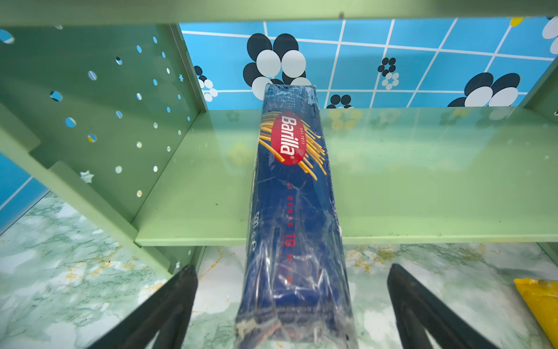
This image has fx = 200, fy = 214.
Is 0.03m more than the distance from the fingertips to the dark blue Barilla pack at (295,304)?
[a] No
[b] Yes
[b] Yes

